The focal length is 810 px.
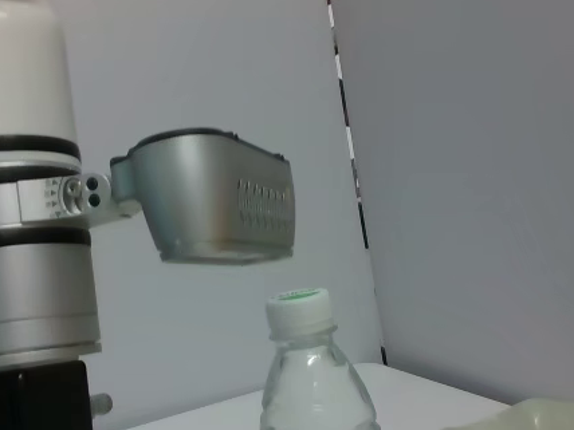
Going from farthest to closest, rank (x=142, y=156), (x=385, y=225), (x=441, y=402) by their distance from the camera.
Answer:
(x=385, y=225), (x=441, y=402), (x=142, y=156)

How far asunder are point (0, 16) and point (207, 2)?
53.2 cm

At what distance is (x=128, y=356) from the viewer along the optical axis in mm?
813

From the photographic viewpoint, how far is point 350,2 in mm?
847

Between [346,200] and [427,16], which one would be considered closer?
[427,16]

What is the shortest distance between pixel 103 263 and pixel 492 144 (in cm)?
38.6

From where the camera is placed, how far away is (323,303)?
1.243ft

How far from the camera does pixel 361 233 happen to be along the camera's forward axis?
2.989 ft

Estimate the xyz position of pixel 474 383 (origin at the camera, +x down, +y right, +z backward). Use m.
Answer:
(0.159, 0.176, -0.768)

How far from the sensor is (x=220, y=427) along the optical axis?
2.494 feet

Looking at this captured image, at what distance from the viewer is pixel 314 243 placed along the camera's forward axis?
0.890 meters

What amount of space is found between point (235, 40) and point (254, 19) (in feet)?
0.102

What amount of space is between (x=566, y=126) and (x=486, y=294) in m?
0.183

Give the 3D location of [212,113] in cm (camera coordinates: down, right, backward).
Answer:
(-10.5, -7.7, -84.0)

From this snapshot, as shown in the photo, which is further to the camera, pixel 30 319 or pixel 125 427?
pixel 125 427

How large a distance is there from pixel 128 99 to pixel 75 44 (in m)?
0.070

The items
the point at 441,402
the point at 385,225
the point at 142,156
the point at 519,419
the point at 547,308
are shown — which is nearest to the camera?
the point at 142,156

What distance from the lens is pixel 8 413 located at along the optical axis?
0.995 feet

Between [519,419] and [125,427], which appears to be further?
[125,427]

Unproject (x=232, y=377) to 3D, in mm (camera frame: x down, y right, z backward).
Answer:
(173, -58, -857)

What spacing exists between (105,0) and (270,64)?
0.588 ft

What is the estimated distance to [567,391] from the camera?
0.655m

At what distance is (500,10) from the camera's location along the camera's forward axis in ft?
2.121
